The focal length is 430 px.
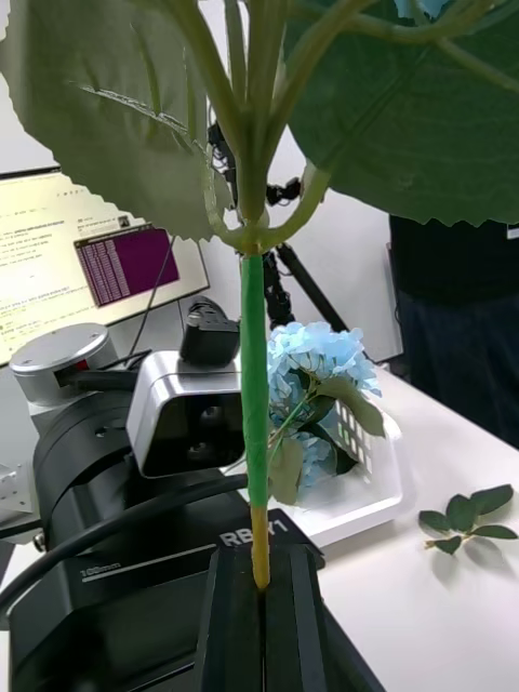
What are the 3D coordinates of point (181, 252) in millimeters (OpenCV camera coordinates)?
(-340, -443, 1982)

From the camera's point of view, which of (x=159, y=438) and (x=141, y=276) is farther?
(x=141, y=276)

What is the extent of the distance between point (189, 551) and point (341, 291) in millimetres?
2345

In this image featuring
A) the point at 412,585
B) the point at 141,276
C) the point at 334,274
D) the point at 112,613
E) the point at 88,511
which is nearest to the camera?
the point at 112,613

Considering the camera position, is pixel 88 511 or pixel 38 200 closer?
pixel 88 511

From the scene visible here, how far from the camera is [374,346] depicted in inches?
101.42

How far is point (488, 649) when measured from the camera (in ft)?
1.196

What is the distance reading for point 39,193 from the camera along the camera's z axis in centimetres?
151.4

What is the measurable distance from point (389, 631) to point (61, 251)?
63.24 inches

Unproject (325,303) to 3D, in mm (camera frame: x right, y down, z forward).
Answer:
(201, -124, 1189)

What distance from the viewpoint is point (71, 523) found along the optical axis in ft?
0.586

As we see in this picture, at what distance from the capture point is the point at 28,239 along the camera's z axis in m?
1.518

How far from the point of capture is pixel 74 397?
0.872 ft

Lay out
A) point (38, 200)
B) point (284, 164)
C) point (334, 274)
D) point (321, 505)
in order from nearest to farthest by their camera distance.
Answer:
point (321, 505), point (38, 200), point (284, 164), point (334, 274)

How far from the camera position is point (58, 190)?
155.7cm

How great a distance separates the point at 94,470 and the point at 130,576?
0.230ft

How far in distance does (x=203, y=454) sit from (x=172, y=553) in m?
0.037

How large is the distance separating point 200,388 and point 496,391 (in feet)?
3.606

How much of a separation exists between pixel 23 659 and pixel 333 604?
387 mm

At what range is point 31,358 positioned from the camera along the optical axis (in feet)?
0.890

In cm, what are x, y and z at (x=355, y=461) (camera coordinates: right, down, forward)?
(14.7, 16.5, 61.6)

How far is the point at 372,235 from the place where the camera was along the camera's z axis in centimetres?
234.3

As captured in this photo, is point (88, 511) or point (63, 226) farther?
point (63, 226)
